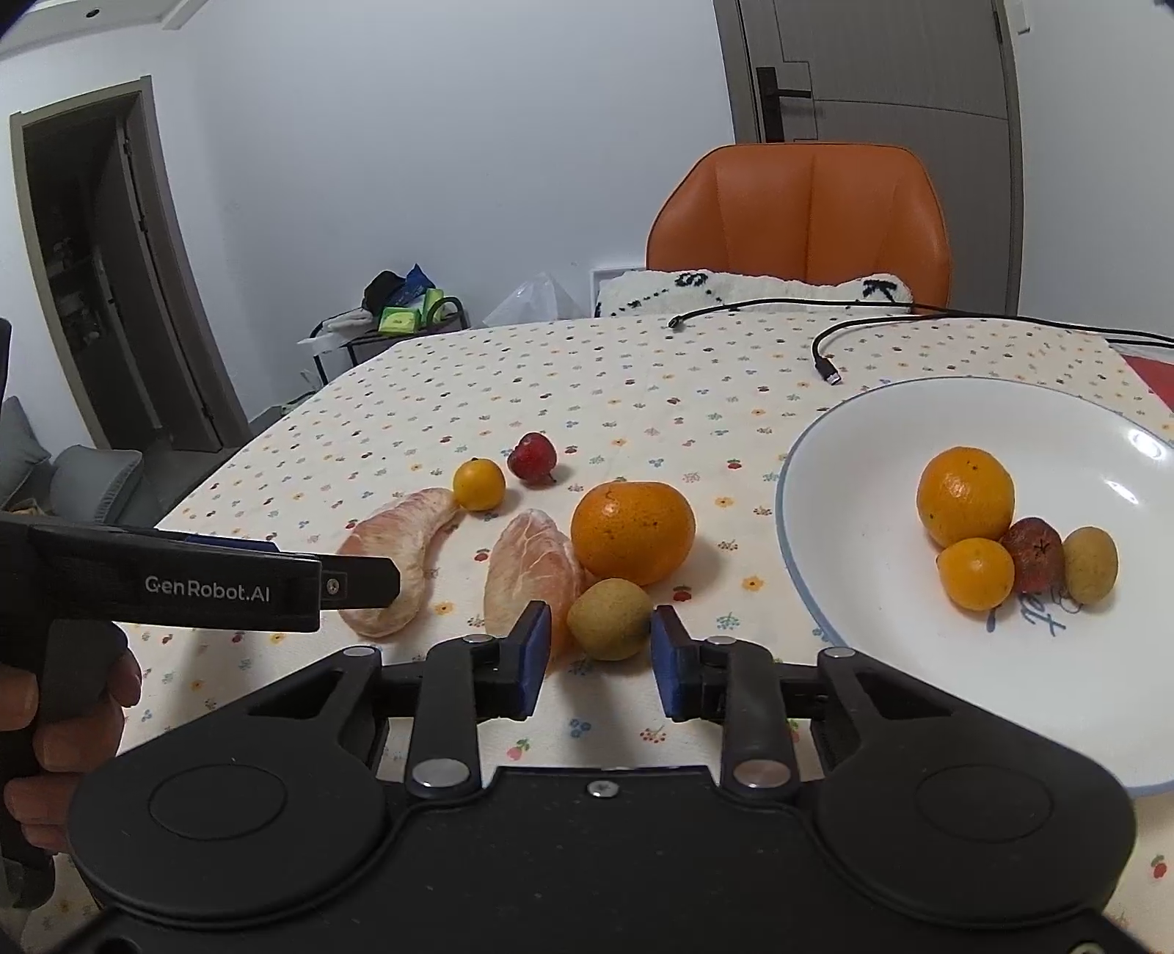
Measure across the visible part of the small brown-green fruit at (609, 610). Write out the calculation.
Actual size ≈ 2.6 cm
Edges: (603, 661), (614, 579)
Size in pixels = √((614 - 603)² + (661 - 579)²) = 83 px
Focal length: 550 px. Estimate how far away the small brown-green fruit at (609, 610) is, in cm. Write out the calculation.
Distance from the camera = focal length · actual size / size in pixels = 550 · 2.6 / 83 = 17.2 cm
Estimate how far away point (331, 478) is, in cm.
31.5
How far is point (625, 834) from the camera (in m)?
0.048
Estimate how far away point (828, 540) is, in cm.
17.0
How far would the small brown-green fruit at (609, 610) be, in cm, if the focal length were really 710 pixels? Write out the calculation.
Distance from the camera = focal length · actual size / size in pixels = 710 · 2.6 / 83 = 22.2 cm
